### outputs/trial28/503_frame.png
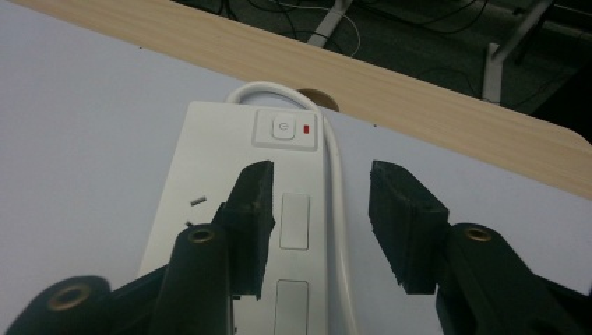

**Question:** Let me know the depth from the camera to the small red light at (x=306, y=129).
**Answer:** around 7.2 in

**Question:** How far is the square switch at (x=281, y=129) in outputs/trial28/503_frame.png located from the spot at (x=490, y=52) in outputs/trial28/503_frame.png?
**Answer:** around 61.5 in

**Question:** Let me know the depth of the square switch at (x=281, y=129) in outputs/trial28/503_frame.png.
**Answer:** around 7.1 in

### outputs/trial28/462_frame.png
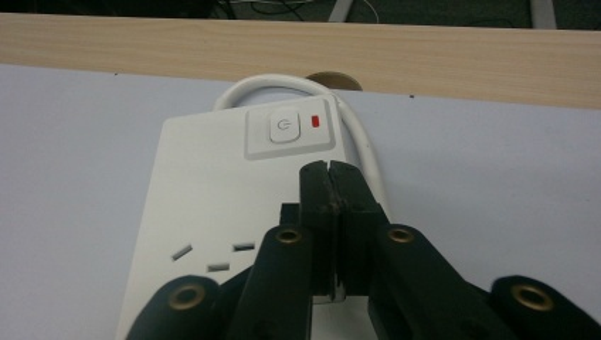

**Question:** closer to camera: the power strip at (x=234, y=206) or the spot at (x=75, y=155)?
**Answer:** the power strip at (x=234, y=206)

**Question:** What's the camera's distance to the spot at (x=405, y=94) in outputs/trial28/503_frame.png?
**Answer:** around 11.1 in

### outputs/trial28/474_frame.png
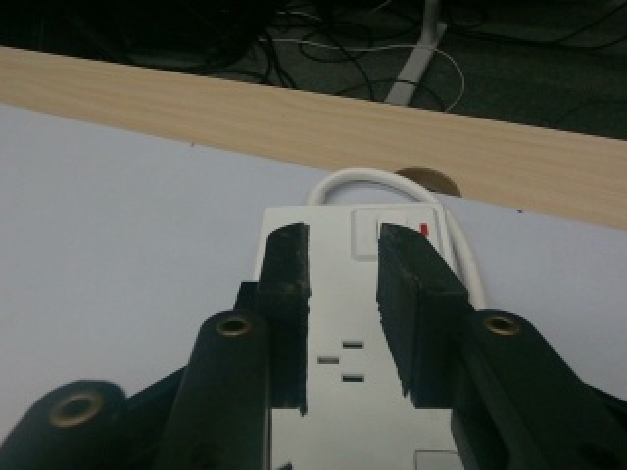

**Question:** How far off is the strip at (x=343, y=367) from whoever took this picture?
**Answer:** around 6.1 in

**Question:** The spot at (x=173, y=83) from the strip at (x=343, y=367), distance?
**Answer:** around 12.0 in

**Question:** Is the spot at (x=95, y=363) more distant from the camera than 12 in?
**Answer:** no

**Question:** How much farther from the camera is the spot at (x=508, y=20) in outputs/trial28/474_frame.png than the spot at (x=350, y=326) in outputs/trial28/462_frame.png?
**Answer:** 57.5 in

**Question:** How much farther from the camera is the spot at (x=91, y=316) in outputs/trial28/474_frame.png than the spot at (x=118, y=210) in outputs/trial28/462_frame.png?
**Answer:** 2.0 in

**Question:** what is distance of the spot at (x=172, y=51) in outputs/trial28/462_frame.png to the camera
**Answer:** around 10.2 in

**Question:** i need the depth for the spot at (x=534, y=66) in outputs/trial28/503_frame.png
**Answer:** around 53.0 in

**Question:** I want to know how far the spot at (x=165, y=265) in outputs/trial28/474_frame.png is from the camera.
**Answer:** around 8.8 in

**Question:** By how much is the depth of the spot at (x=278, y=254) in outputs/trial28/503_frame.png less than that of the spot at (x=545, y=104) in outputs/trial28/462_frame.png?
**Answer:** 1.5 in

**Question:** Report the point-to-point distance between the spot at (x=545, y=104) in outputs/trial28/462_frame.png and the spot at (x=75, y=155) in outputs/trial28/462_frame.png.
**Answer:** around 11.0 in

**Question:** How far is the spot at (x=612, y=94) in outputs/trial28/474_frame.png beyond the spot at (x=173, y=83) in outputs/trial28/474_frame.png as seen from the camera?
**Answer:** around 34.6 in

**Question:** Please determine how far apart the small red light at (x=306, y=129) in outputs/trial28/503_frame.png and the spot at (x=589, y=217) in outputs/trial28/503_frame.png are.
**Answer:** around 7.8 in

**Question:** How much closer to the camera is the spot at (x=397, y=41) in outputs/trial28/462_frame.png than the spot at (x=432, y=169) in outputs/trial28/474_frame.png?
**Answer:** 1.8 in

